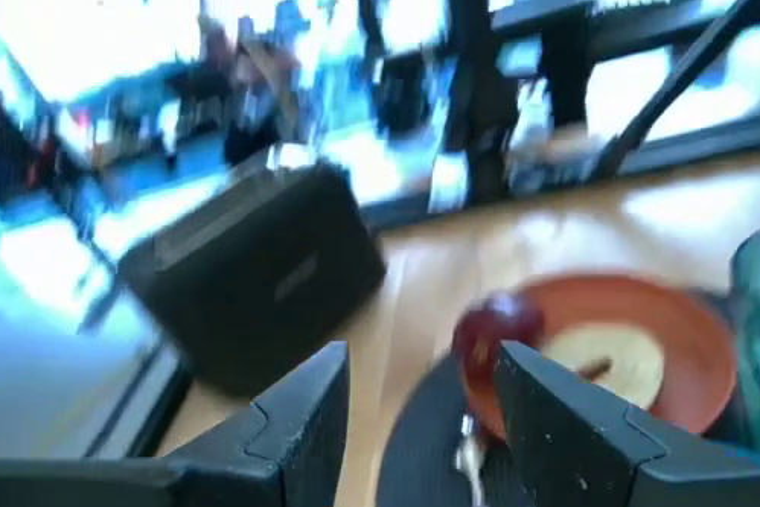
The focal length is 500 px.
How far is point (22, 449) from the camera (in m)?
2.039
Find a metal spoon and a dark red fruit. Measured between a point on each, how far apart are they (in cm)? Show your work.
Metal spoon: at (471, 451), depth ~ 38.1 cm
Dark red fruit: at (504, 318), depth ~ 38.0 cm
Offset in the image plane ~ 10.6 cm
Depth offset = 38.1 - 38.0 = 0.1 cm
Total distance = sqrt(offset in the image plane**2 + depth offset**2) = sqrt(10.6**2 + 0.1**2) = 10.6 cm
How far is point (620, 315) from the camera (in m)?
0.426
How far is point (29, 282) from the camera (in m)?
3.515
